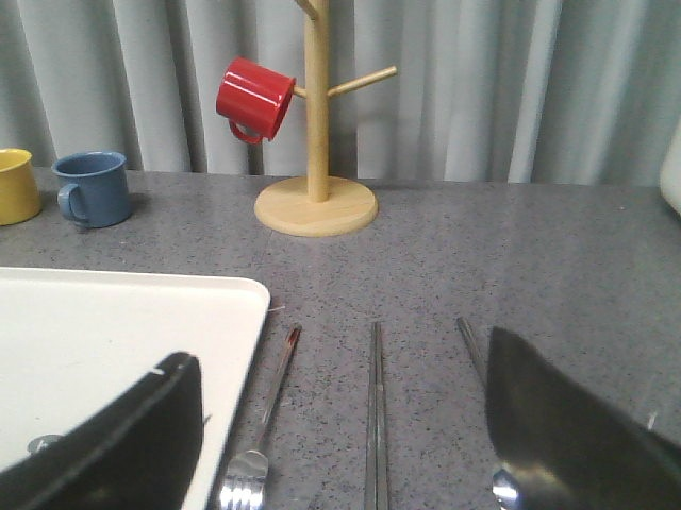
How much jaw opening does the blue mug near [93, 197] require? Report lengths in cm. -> 7.2 cm
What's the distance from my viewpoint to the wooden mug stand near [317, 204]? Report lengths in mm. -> 617 mm
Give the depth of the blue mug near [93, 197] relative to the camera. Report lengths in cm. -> 56.5 cm
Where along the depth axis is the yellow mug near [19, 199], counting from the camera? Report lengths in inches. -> 23.2 in
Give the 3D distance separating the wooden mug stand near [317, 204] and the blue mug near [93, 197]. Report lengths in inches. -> 9.6 in
